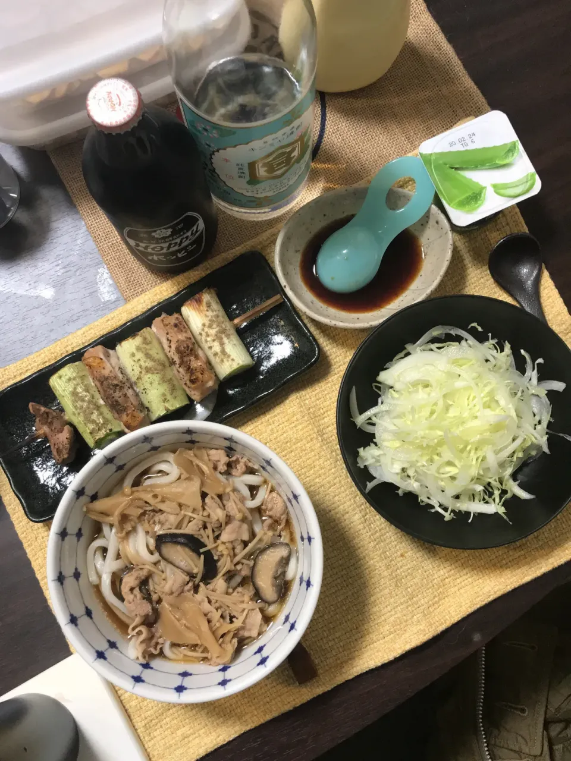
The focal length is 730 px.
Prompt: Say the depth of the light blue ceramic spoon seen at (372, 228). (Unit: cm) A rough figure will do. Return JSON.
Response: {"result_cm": 50}

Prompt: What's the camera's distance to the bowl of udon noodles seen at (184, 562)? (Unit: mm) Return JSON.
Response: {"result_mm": 427}

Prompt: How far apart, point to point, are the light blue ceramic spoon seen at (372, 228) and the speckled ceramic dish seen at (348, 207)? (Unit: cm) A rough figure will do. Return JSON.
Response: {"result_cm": 3}

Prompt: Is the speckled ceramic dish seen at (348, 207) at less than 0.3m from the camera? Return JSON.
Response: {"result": false}

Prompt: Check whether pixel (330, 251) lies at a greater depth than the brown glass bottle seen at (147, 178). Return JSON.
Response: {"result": true}

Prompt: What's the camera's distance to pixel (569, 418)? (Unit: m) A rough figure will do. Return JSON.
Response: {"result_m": 0.46}

